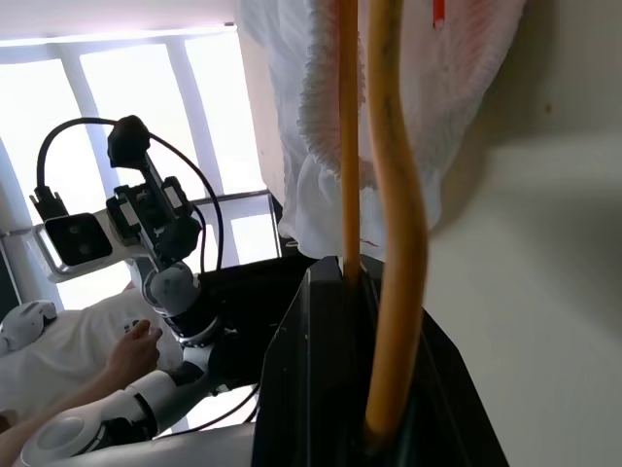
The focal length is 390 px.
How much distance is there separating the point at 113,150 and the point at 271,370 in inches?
11.03

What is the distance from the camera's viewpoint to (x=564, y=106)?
4.47 inches

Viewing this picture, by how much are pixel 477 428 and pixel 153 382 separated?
1.362ft

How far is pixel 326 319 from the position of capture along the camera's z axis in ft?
0.221

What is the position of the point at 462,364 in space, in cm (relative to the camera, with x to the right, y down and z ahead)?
(2.7, 2.3, 6.5)

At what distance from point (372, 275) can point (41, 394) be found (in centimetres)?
122.8

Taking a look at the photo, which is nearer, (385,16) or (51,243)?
(385,16)

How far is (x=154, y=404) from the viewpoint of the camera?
0.385 m

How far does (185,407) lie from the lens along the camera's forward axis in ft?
1.352

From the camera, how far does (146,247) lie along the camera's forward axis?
33.4cm

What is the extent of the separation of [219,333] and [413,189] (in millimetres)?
414

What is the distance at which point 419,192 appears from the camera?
0.054 meters

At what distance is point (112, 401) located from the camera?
0.377 metres

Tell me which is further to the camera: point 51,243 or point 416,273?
point 51,243

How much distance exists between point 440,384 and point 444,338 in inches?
0.40

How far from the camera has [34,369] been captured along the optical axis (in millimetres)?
1005

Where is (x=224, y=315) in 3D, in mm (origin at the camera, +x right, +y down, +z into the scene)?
(-92, 93, 433)

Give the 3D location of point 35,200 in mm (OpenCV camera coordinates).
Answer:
(-217, -26, 304)

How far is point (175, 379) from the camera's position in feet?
1.361
